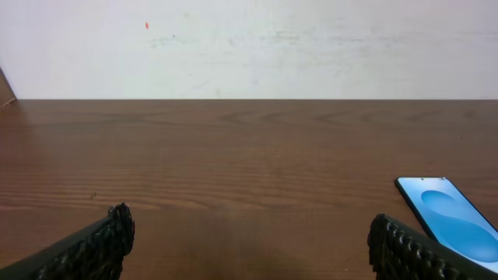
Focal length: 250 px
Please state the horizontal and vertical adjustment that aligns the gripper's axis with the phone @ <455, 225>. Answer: right: 23.8 centimeters; down: 14.3 centimeters
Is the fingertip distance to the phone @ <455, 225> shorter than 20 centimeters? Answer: nope
